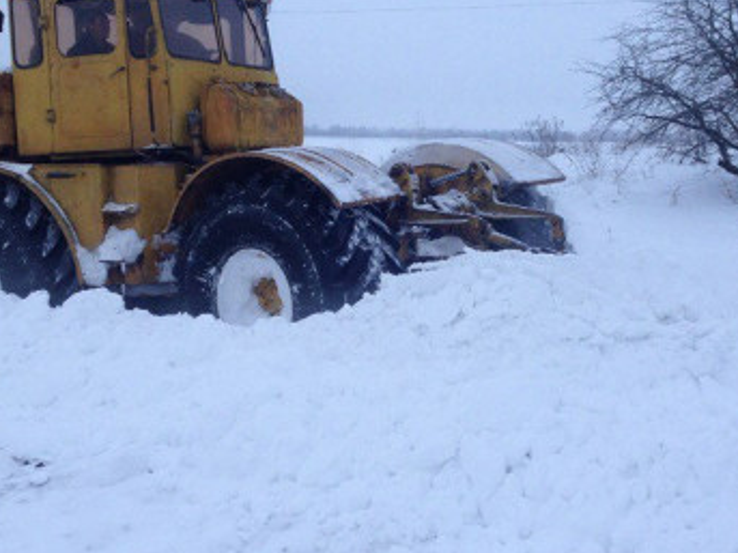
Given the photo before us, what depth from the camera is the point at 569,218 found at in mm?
10417

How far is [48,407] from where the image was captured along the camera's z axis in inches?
189

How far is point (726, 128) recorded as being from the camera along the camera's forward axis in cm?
1341

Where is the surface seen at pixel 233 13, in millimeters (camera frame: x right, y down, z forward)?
(-1095, -2123, 7315)

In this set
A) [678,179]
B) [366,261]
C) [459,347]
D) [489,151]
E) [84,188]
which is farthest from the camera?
[678,179]

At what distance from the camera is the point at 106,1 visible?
21.6ft

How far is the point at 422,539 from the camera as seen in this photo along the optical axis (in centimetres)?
332

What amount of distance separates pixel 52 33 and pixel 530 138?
1396cm

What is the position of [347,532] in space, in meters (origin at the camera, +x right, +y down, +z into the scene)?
(-0.08, 0.95, 3.38)

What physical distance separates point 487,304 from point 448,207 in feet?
7.28

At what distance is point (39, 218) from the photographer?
687cm

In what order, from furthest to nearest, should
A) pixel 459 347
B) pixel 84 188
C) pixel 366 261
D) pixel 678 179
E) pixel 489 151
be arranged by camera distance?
pixel 678 179
pixel 489 151
pixel 84 188
pixel 366 261
pixel 459 347

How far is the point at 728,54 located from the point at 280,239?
9537 mm

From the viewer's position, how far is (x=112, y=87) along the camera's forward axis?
21.7 feet

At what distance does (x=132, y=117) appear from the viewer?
6585 millimetres

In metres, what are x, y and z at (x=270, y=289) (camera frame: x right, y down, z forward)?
(-0.67, 0.09, 6.13)

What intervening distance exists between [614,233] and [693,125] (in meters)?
3.65

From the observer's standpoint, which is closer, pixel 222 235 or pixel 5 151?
pixel 222 235

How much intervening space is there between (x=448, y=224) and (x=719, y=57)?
8133 millimetres

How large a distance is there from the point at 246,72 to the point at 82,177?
5.15 feet

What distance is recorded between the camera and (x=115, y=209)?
659 centimetres

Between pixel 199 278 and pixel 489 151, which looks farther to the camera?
pixel 489 151

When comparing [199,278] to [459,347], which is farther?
[199,278]
